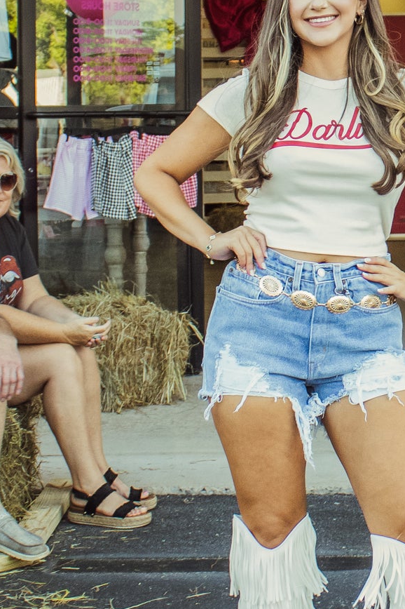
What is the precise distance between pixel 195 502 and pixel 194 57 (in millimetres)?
3004

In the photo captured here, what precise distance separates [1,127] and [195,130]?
460 centimetres

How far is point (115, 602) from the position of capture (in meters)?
3.75

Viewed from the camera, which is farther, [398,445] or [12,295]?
[12,295]

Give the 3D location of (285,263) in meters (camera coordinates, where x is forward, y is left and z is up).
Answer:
(2.43, -0.15, 0.07)

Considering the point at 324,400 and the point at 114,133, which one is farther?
the point at 114,133

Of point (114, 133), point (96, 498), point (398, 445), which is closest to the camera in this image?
point (398, 445)

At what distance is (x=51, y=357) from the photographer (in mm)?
4444

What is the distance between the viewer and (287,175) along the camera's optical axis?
247 centimetres

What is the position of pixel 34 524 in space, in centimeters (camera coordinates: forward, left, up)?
(436, 52, -69)

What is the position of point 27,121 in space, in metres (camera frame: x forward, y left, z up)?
(6.93, 0.87, 0.91)

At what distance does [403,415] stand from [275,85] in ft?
2.11

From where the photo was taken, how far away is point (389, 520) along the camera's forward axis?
2423mm

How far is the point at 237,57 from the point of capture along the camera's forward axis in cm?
1626

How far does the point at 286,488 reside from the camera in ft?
8.13

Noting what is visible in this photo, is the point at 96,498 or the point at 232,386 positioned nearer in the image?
the point at 232,386

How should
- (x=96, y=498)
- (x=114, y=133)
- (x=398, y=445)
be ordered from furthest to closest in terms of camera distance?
(x=114, y=133) > (x=96, y=498) > (x=398, y=445)

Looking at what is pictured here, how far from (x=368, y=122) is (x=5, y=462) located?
2270 millimetres

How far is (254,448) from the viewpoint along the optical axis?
96.2 inches

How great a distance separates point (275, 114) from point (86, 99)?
15.0 ft

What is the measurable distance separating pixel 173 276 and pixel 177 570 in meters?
3.19

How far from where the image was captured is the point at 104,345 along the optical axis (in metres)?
6.16

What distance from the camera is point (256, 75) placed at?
2.51m
